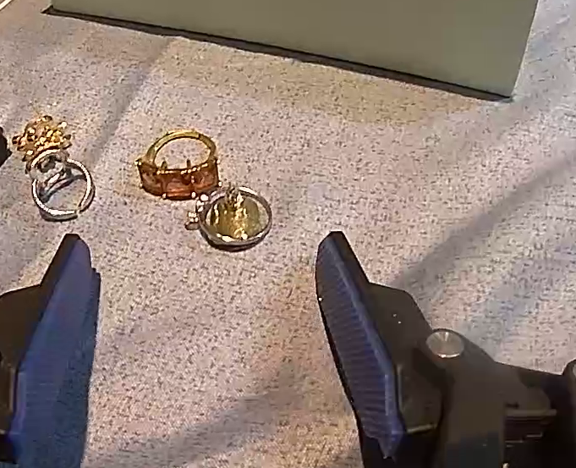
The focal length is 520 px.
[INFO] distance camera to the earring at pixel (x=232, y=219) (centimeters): 13.8
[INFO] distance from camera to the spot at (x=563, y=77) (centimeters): 15.6
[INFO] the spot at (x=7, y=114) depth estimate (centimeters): 16.3
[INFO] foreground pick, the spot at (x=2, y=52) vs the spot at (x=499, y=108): spot at (x=499, y=108)
